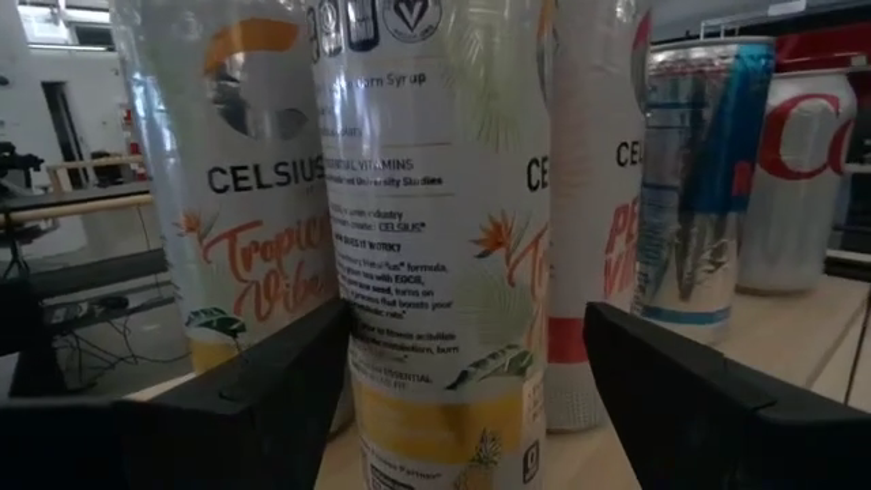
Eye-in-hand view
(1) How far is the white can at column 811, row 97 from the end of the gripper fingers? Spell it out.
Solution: twenty-three centimetres
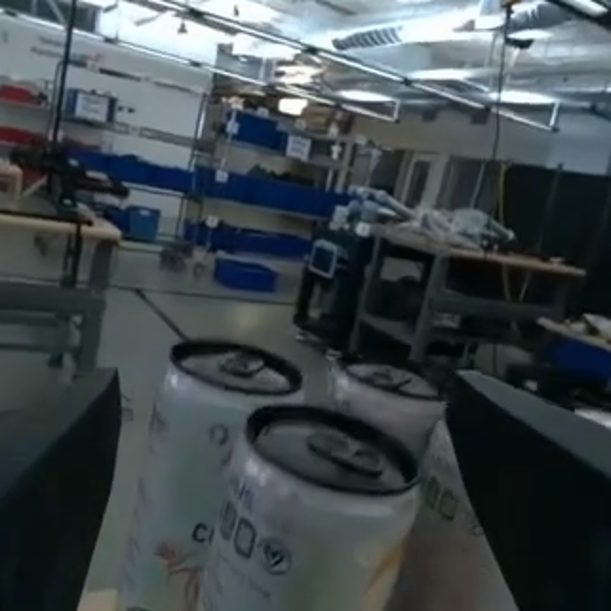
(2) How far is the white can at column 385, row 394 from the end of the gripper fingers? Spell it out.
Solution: fifteen centimetres
